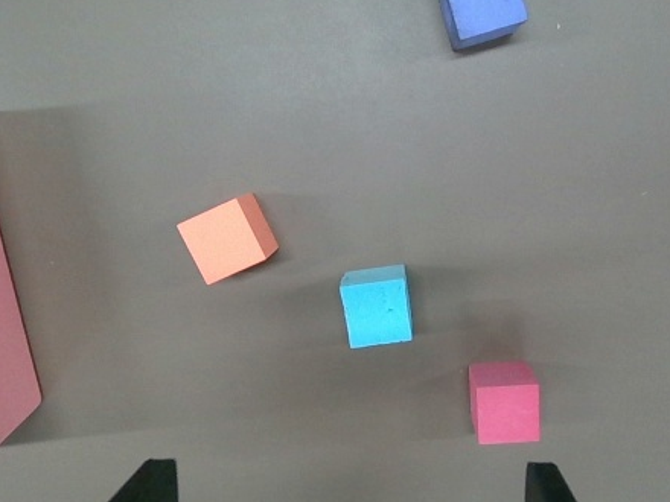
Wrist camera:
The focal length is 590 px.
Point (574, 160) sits 55 centimetres from the camera.
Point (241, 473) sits 64 centimetres from the camera.
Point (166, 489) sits 15 centimetres from the camera.
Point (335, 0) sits 54 centimetres from the camera.
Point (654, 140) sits 53 centimetres from the camera.
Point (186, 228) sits 53 centimetres from the camera.
